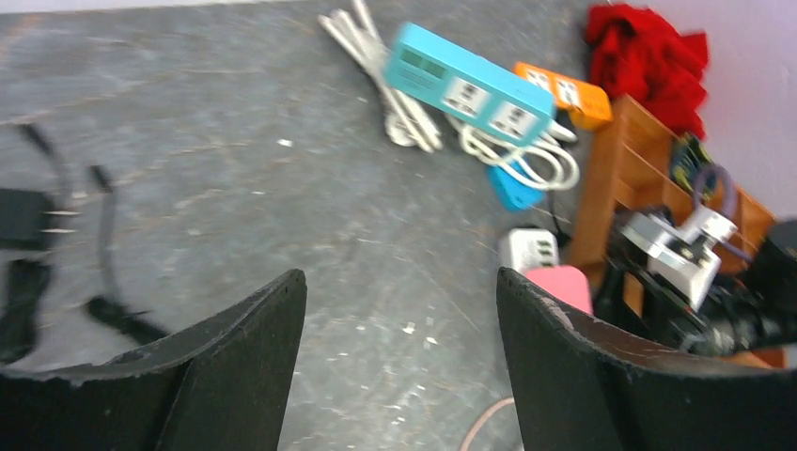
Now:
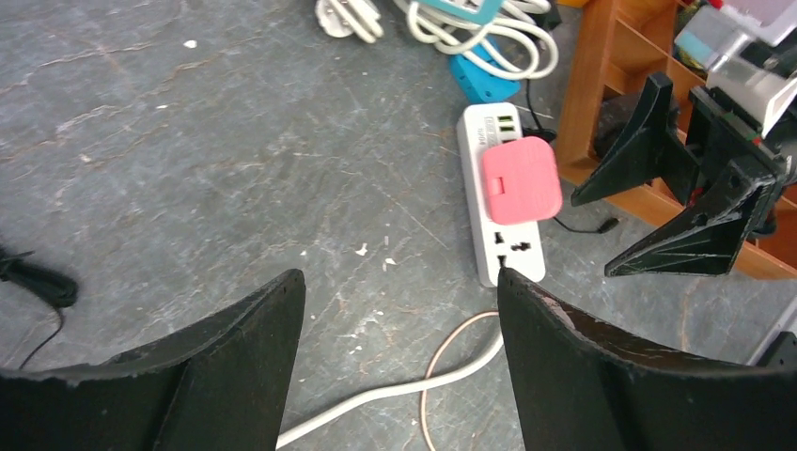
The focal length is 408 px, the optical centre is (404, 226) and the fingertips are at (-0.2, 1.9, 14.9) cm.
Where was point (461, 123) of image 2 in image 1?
[507, 240]
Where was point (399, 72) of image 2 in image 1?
[446, 176]
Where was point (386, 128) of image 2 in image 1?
[434, 222]
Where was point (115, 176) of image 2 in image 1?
[214, 248]
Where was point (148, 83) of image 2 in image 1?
[248, 172]
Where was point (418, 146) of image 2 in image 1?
[459, 239]
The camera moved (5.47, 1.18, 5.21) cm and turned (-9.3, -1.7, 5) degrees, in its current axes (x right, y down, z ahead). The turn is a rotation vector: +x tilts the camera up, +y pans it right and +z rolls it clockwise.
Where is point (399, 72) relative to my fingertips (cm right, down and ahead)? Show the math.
Match in image 1: (446, 176)
Lens distortion: small
Corrected for the turn = (446, 176) rotated by (9.3, 1.7, -5) degrees = (452, 102)
Disparity in x = 452 − 399 = 53 px
Pixels from centre = 452 − 404 = 48 px
Depth = (focal length × move right − pixels from centre × move ahead) ÷ disparity = (408 × 5.47 − 48 × 5.21) ÷ 53 = (2231.76 − 250.08) ÷ 53 = 1981.68 ÷ 53 = 37.4 cm
Right of the camera = (x − centre x) × depth ÷ focal length = (399 − 404) × 37.4 ÷ 408 = -0.5 cm
Down from the camera = (y − centre y) × depth ÷ focal length = (72 − 226) × 37.4 ÷ 408 = -14.1 cm
Offset = (right, down, depth) − fingertips = (-0.5, -14.1, 37.4) − (-0.2, 1.9, 14.9) = (-0.3, -16.0, 22.5) cm
Is that point where the fingertips would close? no
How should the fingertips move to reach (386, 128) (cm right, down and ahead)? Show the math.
Match in image 1: (434, 222)
Lens distortion: small
Corrected for the turn = (434, 222) rotated by (9.3, 1.7, -5) degrees = (443, 152)
Disparity in x = 443 − 386 = 57 px
Pixels from centre = 443 − 404 = 39 px
Depth = (focal length × move right − pixels from centre × move ahead) ÷ disparity = (408 × 5.47 − 39 × 5.21) ÷ 57 = (2231.76 − 203.19) ÷ 57 = 2028.57 ÷ 57 = 35.6 cm
Right of the camera = (x − centre x) × depth ÷ focal length = (386 − 404) × 35.6 ÷ 408 = -1.6 cm
Down from the camera = (y − centre y) × depth ÷ focal length = (128 − 226) × 35.6 ÷ 408 = -8.6 cm
Offset = (right, down, depth) − fingertips = (-1.6, -8.6, 35.6) − (-0.2, 1.9, 14.9) = (-1.4, -10.5, 20.7) cm
Is that point where the fingertips would close? no
